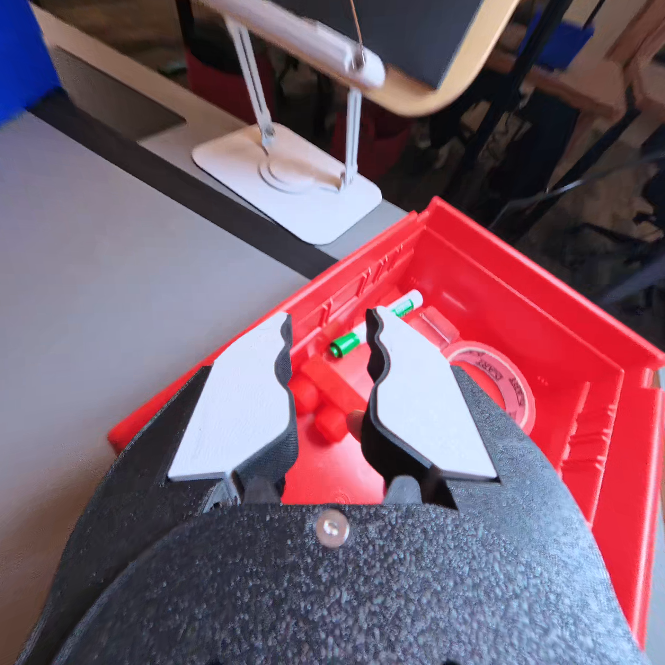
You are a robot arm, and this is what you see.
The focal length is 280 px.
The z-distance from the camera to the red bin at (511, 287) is 9.6 in.
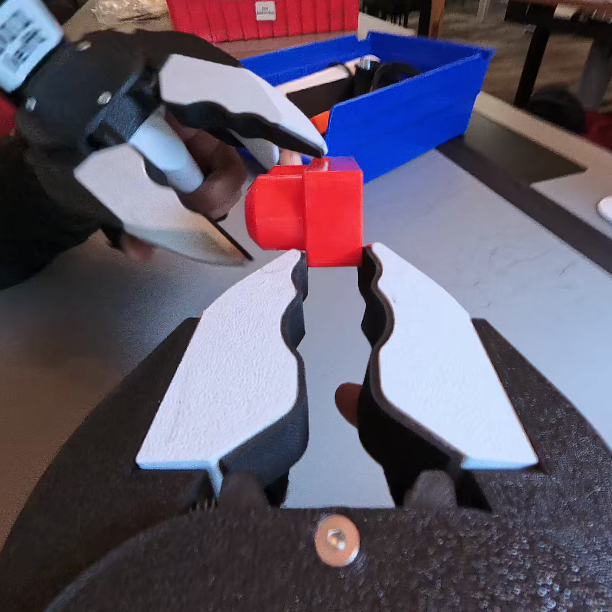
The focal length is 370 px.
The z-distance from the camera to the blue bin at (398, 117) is 14.7 in.
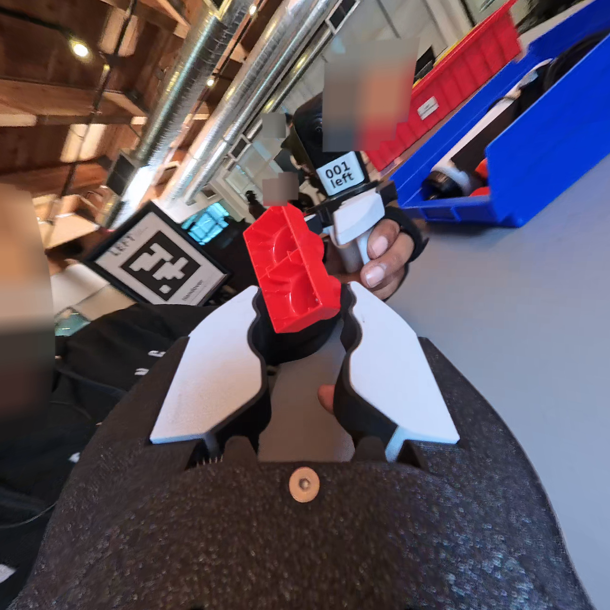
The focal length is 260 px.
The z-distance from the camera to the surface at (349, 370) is 3.1 in.
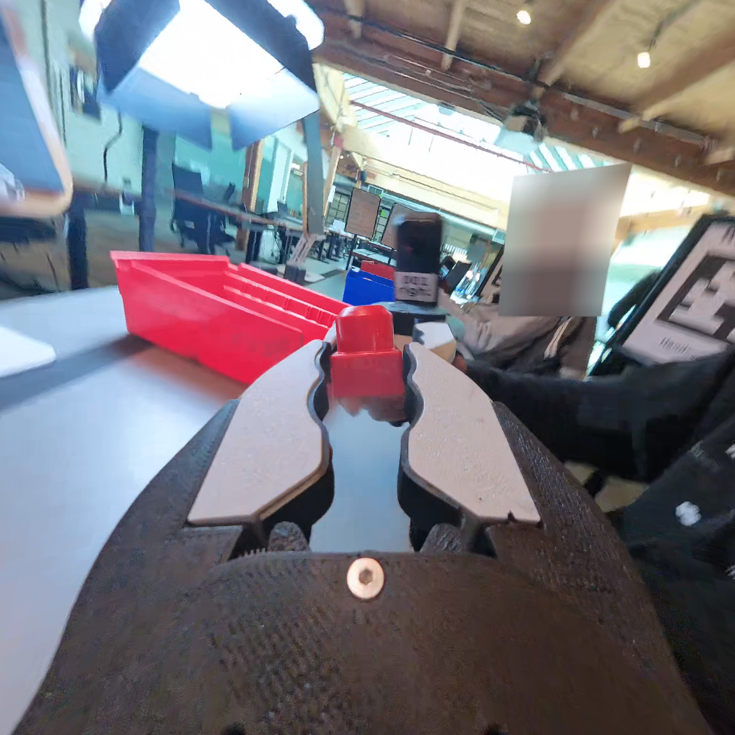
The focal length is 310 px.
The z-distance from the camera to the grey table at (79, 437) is 10.2 in.
